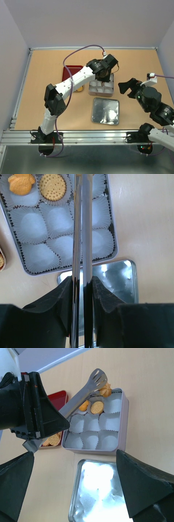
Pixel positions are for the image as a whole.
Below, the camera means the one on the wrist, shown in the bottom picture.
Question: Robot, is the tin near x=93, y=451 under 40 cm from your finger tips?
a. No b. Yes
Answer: b. Yes

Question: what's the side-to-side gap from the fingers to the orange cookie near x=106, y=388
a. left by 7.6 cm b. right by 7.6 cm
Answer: b. right by 7.6 cm

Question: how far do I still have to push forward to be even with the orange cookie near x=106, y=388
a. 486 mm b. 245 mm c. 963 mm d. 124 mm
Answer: b. 245 mm

